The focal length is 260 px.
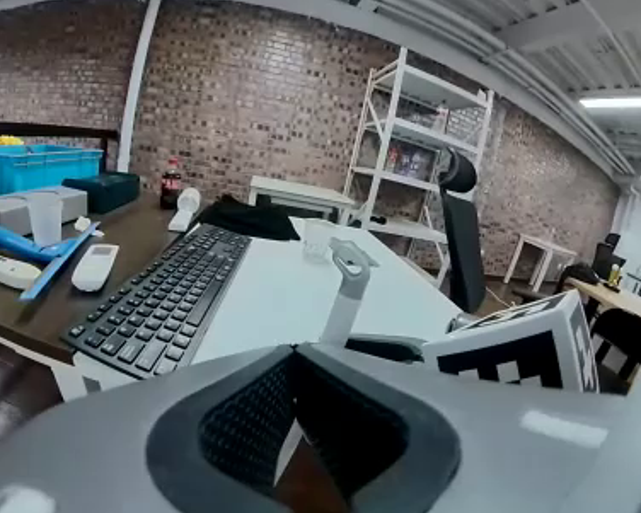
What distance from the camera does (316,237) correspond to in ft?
1.894

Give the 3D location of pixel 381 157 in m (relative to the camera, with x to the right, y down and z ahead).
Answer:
(0.468, -0.735, 1.842)

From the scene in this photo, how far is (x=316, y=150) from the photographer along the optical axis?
2307mm

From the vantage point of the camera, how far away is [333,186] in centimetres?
248.5

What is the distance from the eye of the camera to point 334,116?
2.229 m

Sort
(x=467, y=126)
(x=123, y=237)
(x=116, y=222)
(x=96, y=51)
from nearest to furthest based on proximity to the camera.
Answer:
1. (x=123, y=237)
2. (x=116, y=222)
3. (x=96, y=51)
4. (x=467, y=126)

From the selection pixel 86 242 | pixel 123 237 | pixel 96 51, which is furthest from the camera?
pixel 96 51

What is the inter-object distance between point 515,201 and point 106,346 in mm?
4200

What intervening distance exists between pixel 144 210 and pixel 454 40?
3019mm

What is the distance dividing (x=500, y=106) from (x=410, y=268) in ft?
10.842

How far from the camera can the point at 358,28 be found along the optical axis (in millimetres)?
1918

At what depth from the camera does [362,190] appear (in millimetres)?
2506

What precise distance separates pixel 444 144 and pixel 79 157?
8.173 ft

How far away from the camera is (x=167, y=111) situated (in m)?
1.808

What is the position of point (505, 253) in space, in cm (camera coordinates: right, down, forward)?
(267.7, 0.7, 339.4)

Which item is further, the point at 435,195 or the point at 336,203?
the point at 435,195

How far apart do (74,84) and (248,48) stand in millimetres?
1732

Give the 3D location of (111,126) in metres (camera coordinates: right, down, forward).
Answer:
(-1.888, -1.152, 1.703)

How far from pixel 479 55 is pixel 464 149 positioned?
1.328 meters

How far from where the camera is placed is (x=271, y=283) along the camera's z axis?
45.3 centimetres

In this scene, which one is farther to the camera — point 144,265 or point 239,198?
point 239,198

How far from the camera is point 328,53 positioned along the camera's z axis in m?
1.984
